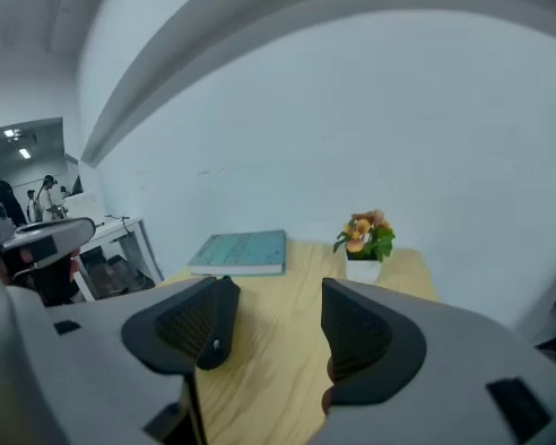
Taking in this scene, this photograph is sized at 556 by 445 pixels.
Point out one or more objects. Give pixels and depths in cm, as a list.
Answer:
- book [241,253]: 44.5 cm

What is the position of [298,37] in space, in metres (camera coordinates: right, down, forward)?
(0.063, -0.475, 0.290)

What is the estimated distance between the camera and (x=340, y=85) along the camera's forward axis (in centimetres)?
32.0

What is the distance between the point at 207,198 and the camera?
25.61 inches

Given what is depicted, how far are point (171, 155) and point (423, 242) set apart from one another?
38.81 inches

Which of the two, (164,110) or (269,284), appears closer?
(269,284)

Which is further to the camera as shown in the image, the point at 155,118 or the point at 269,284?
the point at 155,118

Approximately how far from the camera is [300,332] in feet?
0.864

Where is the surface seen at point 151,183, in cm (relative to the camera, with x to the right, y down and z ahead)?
(-72.2, -20.3, 81.9)

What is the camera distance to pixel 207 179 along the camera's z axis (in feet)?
2.005

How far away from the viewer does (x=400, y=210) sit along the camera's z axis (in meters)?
0.387

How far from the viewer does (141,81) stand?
19.40 inches

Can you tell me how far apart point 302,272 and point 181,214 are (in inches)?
26.64

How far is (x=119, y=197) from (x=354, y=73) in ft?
6.065

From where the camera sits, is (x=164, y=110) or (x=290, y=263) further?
(x=164, y=110)

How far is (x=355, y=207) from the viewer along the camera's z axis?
0.433 metres

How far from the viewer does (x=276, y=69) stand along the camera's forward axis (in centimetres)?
35.3

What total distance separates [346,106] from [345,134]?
0.070 metres
